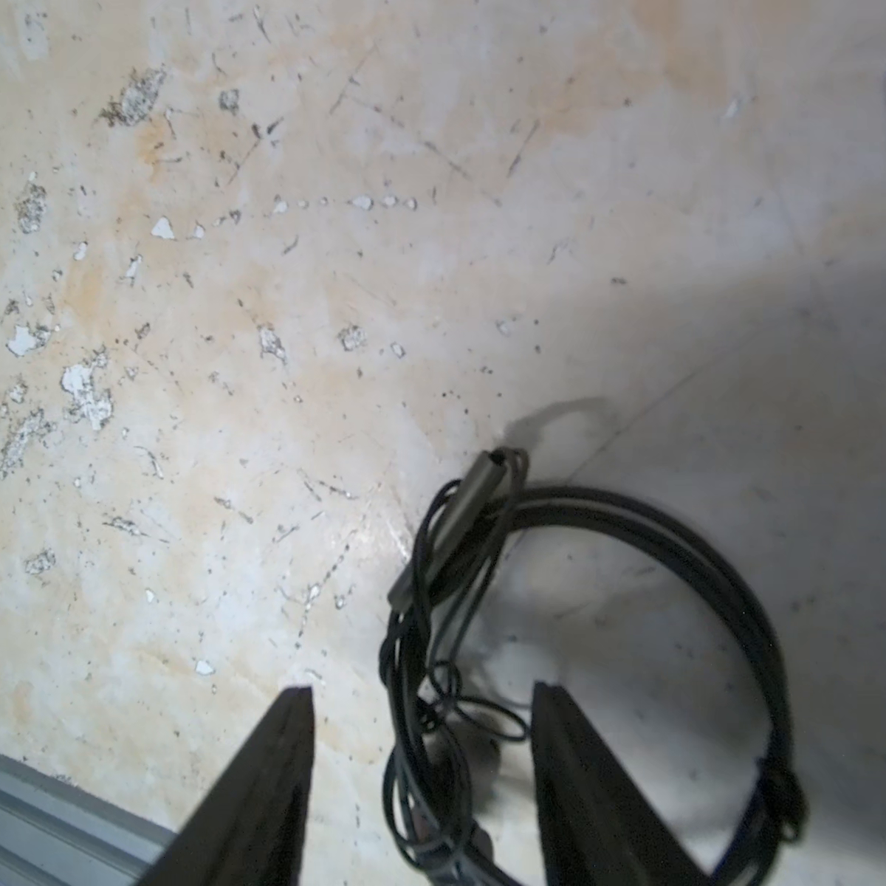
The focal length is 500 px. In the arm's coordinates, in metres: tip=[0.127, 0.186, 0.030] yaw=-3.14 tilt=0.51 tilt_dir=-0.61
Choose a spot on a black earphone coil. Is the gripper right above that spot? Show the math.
Black earphone coil: at (451, 530)
Spot straight below the gripper: (451, 647)
Offset right in the picture ≈ 0.002 m
Offset up in the picture ≈ 0.029 m
Picture right, in the arm's axes = (cos(yaw), sin(yaw)) = (cos(-3.14), sin(-3.14)) = (-1.000, -0.002)
Picture up, in the arm's axes = (-sin(yaw), cos(yaw)) = (0.002, -1.000)
Move = offset right * picture right + offset up * picture up = 0.002 * (-1.000, -0.002) + 0.029 * (0.002, -1.000) = (-0.002, -0.029) m
New position = tip + move = (0.127, 0.186) + (-0.002, -0.029) = (0.125, 0.157) m
Length of the move = sqrt((-0.002)^2 + (-0.029)^2) = 0.029 m
Lined up (within 0.02 m)? 0.029 >= 0.02, so no
